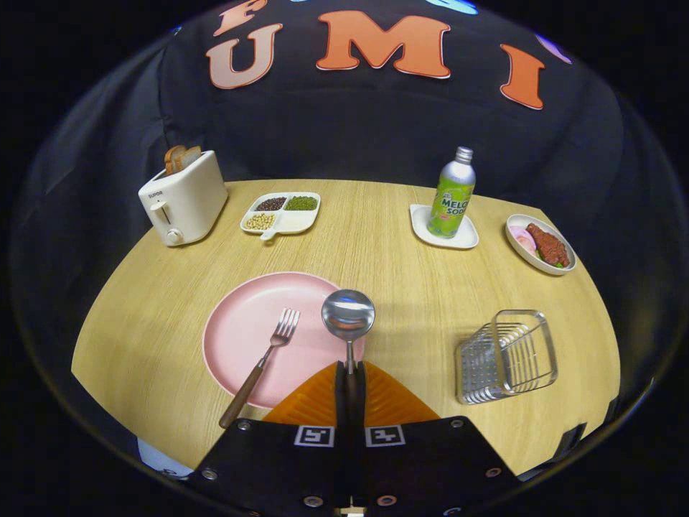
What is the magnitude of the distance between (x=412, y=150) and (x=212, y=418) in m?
0.74

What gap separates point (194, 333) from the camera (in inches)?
10.32

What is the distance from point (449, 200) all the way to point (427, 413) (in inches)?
13.66

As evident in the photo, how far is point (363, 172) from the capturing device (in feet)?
2.08

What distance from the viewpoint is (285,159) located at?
2.112 ft

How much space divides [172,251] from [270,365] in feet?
1.14

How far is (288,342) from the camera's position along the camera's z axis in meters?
0.26

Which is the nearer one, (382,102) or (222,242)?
(222,242)

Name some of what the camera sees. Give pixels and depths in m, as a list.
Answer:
- pink plate [245,337]: 0.258 m

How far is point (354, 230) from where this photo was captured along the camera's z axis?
1.382 ft

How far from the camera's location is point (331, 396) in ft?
0.31

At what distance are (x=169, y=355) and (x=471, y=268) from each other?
0.49 meters

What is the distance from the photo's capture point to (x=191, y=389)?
199 mm

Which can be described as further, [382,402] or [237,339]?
[237,339]

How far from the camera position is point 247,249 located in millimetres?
387

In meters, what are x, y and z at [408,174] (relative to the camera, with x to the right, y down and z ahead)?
(0.178, -0.274, 0.613)

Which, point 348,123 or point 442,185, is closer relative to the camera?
point 442,185

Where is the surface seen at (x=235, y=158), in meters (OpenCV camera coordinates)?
(-0.368, -0.389, 0.662)
